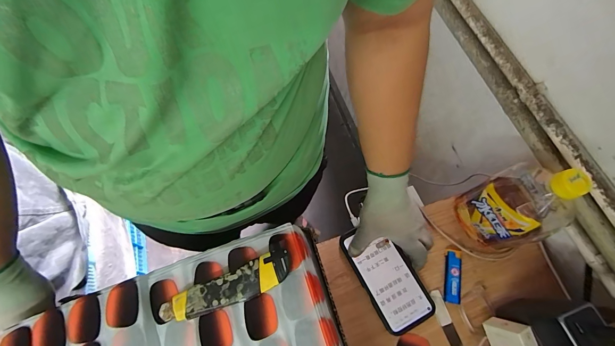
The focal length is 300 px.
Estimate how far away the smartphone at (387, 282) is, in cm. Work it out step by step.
Edges: (354, 228), (411, 329)
Real span parallel to the image plane ≈ 18.3 cm
Apparent span = sqrt((411 - 354)^2 + (329 - 228)^2) = 116 px
Depth = focal length * real span / apparent span = 300 * 18.3 / 116 = 47.3 cm
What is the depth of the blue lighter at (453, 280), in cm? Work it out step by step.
Edges: (453, 249), (452, 304)
Real span parallel to the image plane ≈ 8.5 cm
Apparent span = sqrt((453 - 452)^2 + (304 - 249)^2) = 55 px
Depth = focal length * real span / apparent span = 300 * 8.5 / 55 = 46.4 cm
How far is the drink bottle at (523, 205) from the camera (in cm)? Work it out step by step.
Edges: (466, 233), (587, 173)
Real span parallel to the image plane ≈ 18.2 cm
Apparent span = sqrt((587 - 466)^2 + (233 - 173)^2) = 135 px
Depth = focal length * real span / apparent span = 300 * 18.2 / 135 = 40.4 cm
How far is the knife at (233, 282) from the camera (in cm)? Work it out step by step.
Edges: (163, 322), (290, 256)
Real span parallel to the image plane ≈ 16.7 cm
Apparent span = sqrt((290 - 163)^2 + (322 - 256)^2) = 143 px
Depth = focal length * real span / apparent span = 300 * 16.7 / 143 = 35.0 cm
